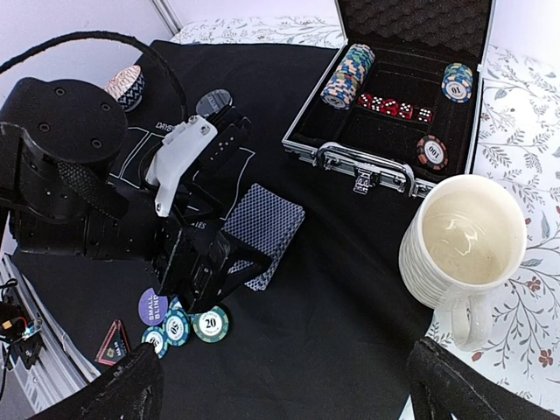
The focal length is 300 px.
Report the depth value at pixel 101,101.
[1] 5 in [2] 3 in [3] 8 in
1
Which is the more distant of pixel 87,292 and pixel 198,401?
[1] pixel 198,401 [2] pixel 87,292
2
How far back from the lens is pixel 108,143?
[1] 3 in [2] 2 in [3] 5 in [4] 1 in
3
am i right that pixel 272,146 is further from camera than pixel 480,173
[1] Yes [2] No
1
